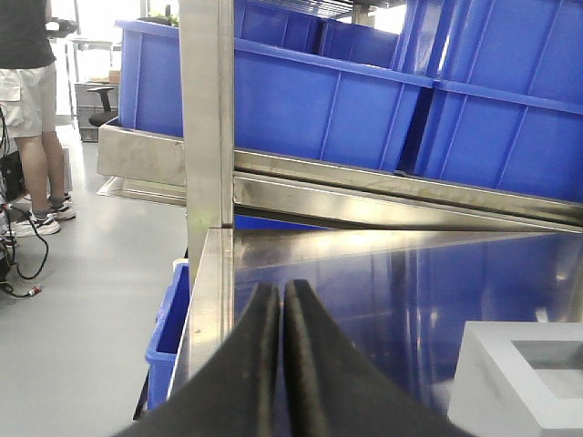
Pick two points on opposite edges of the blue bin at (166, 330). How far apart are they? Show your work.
Actual size ≈ 32.4 cm
Edges: (148, 408), (183, 264)
Size in pixels = √((183 − 148)² + (408 − 264)²) = 148 px
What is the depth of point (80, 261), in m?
2.182
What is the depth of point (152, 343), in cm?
83.6
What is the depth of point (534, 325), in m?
0.299
